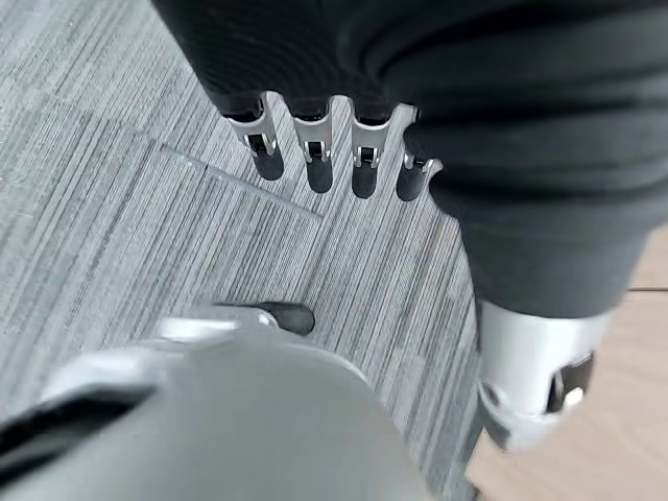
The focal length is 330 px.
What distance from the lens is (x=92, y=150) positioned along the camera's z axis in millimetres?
543

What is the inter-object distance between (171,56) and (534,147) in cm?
71.5

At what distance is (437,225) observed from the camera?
0.682m

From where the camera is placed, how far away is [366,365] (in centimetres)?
63.3

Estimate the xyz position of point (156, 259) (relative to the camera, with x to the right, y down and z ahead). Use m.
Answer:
(-0.316, -0.016, 0.560)

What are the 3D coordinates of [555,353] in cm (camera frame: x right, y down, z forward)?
(4.0, 1.6, 6.1)

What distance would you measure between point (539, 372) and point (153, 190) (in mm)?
632

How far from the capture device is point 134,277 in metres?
0.555

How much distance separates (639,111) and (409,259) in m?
0.632

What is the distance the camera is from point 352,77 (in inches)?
2.90

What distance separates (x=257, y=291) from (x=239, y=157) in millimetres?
247

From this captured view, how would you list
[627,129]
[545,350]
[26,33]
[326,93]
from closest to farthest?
[627,129], [545,350], [326,93], [26,33]

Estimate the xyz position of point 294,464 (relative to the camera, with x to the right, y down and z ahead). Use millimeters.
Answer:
(-24, 100, 167)

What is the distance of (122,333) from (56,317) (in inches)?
3.93

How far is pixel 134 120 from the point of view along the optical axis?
0.559 metres

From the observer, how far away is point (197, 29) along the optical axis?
0.067 metres

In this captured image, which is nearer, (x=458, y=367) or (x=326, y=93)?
(x=326, y=93)

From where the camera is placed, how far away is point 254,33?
0.064 metres

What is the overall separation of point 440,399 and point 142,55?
840 mm

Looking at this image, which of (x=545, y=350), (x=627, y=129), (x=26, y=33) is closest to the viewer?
(x=627, y=129)

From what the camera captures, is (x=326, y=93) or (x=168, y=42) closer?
(x=326, y=93)

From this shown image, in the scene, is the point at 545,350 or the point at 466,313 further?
the point at 466,313

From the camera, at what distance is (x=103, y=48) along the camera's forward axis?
1.810ft
